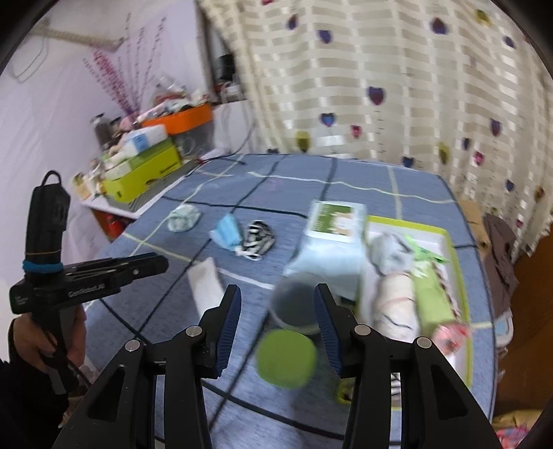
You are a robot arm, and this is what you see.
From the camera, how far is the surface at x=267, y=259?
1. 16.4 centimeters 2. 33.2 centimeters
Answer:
2
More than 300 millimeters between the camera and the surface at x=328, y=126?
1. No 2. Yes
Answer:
2
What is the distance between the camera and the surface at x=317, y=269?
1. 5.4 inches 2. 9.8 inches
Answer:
2
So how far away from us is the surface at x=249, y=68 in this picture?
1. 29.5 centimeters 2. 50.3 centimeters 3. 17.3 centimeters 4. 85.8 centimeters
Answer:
2
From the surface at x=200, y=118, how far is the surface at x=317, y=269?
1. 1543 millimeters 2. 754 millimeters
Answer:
2
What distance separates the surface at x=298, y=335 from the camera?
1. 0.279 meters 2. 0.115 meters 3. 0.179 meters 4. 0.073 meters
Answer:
3
